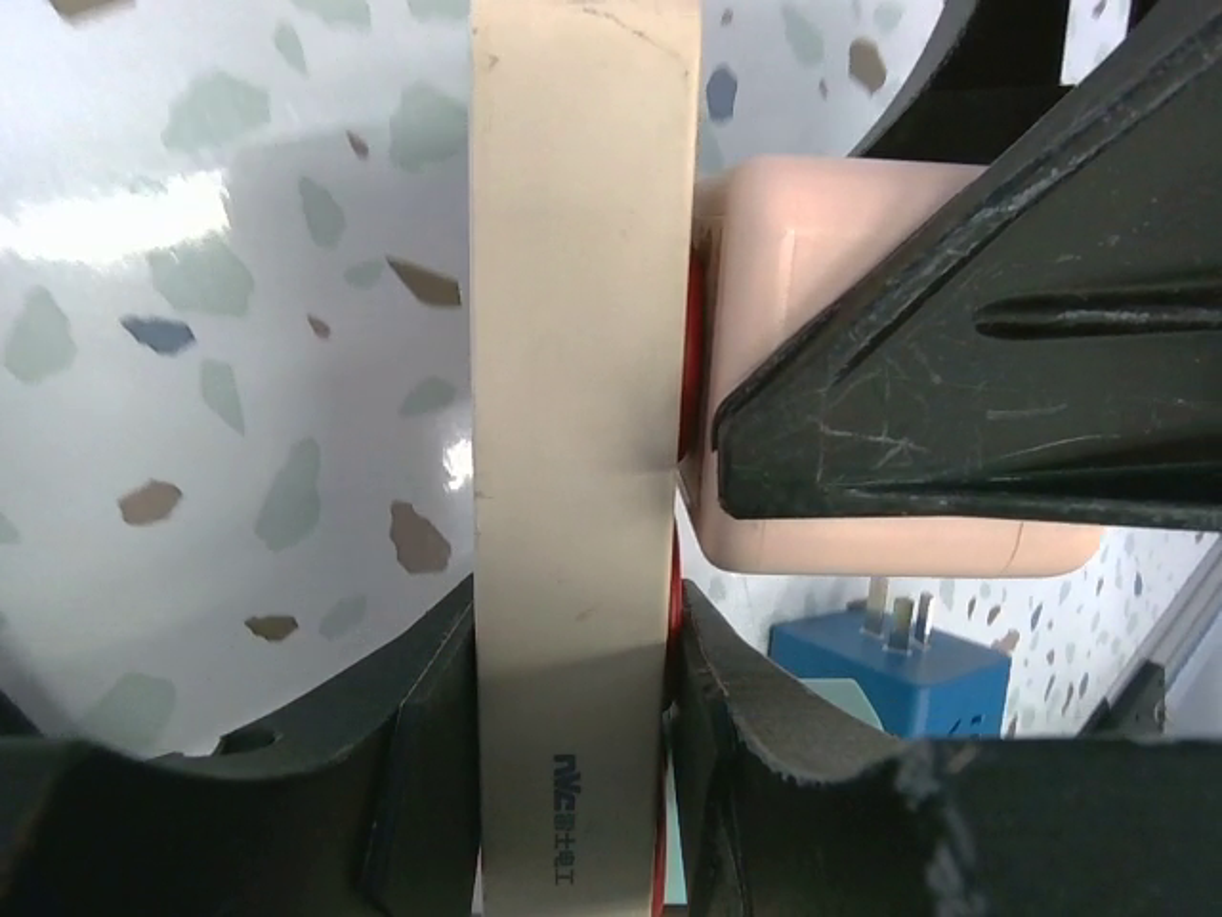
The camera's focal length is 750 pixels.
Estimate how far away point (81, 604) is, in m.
0.135
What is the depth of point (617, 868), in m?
0.117
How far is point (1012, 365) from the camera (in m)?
0.085
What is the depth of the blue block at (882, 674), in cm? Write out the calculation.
True size ≈ 7.8 cm
Edges: (769, 647), (1003, 704)
Apparent size = √((1003 − 769)² + (704 − 647)²) = 241 px
Depth = focal length × true size ÷ apparent size = 750 × 7.8 ÷ 241 = 24.3 cm
